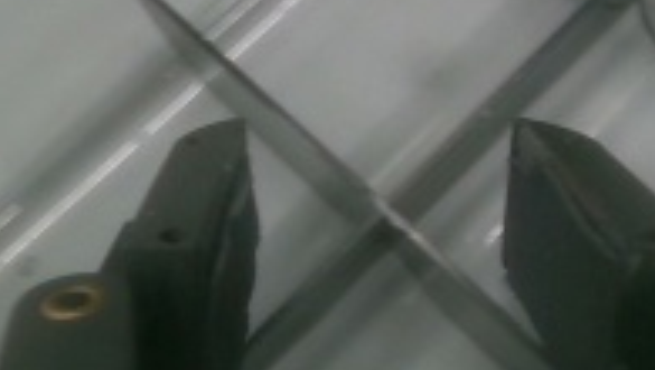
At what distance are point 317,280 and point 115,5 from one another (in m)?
0.08

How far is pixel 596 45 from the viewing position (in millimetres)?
130

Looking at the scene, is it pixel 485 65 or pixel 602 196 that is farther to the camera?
pixel 485 65

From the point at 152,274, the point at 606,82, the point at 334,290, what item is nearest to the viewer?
the point at 152,274

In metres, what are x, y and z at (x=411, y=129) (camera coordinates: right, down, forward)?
(0.015, -0.010, 0.129)

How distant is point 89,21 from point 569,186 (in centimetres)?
10.4

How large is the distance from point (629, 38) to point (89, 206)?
0.10 metres

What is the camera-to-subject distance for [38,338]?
0.06 m

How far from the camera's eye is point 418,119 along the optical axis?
0.426ft

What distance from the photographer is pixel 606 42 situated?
13.0 centimetres

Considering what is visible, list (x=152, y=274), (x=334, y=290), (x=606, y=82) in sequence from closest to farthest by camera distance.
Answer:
(x=152, y=274)
(x=334, y=290)
(x=606, y=82)

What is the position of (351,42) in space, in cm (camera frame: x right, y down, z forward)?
(0.4, -2.7, 13.6)

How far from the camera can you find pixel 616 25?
0.429 ft

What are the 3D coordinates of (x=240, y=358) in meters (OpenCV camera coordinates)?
(-0.011, 0.021, 0.091)

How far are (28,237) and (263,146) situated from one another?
0.05 metres

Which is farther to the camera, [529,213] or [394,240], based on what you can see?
[394,240]

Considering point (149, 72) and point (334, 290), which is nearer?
point (334, 290)

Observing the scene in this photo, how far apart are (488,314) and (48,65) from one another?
0.10 meters

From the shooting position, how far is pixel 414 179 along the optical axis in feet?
0.36

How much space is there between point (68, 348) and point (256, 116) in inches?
2.61

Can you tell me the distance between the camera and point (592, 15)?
0.376 ft

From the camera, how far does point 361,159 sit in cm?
12.8

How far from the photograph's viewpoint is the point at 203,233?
0.240ft
